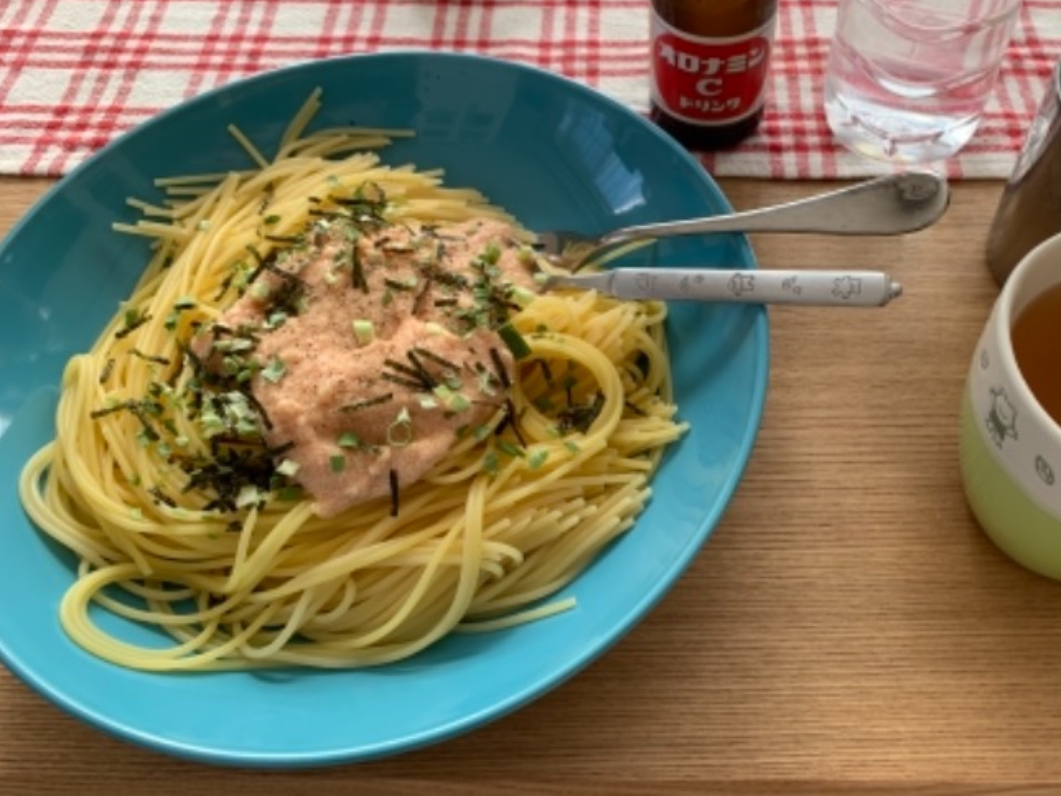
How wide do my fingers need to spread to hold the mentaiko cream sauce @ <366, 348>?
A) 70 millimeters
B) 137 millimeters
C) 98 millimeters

C) 98 millimeters

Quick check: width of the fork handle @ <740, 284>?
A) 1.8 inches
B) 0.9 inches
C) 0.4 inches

C) 0.4 inches

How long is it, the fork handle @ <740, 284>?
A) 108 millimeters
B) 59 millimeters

A) 108 millimeters

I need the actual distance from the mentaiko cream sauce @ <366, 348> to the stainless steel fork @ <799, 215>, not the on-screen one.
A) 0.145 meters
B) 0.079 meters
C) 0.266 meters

A) 0.145 meters

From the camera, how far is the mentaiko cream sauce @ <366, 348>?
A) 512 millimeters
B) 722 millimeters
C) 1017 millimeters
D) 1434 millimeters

A) 512 millimeters

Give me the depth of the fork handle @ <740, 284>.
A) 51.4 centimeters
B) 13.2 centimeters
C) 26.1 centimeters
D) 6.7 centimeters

A) 51.4 centimeters

